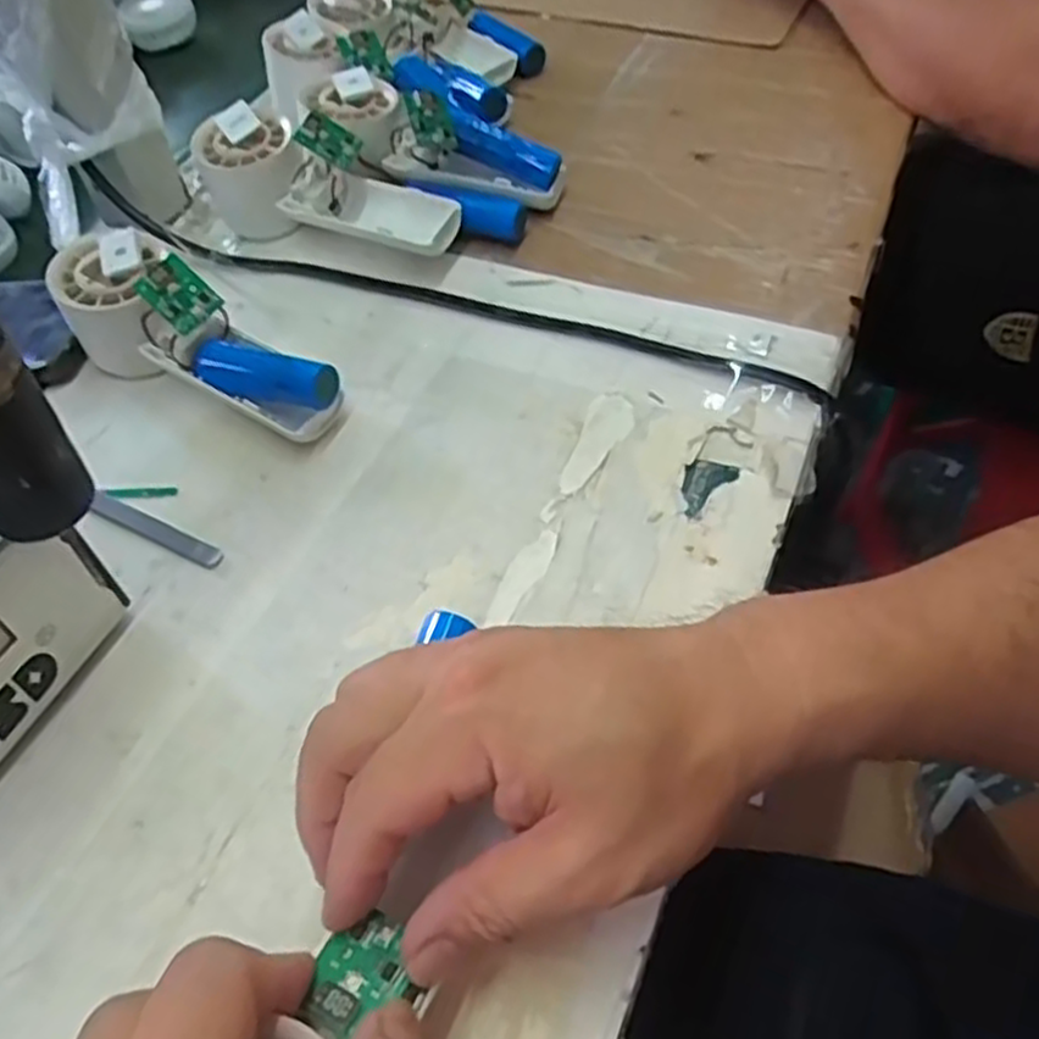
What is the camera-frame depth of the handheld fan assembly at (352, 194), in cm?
49.9
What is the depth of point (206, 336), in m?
0.41
